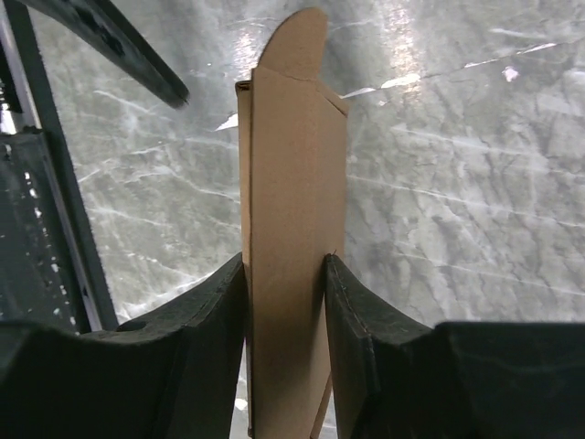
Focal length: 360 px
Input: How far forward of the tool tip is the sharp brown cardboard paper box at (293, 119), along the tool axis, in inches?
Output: 0.4 inches
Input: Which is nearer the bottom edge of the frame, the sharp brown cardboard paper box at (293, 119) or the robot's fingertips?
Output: the robot's fingertips
